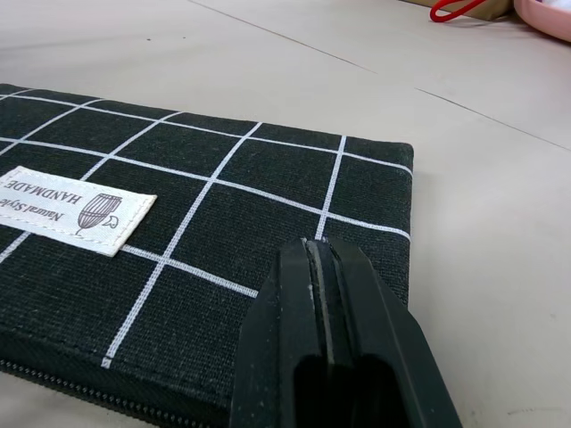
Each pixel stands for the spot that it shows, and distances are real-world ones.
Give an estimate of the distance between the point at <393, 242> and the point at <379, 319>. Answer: 54 mm.
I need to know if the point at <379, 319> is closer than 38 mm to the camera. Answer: No.
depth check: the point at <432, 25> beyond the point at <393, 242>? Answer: Yes.
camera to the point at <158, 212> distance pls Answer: 112 mm.
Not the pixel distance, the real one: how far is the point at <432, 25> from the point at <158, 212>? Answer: 344 mm.
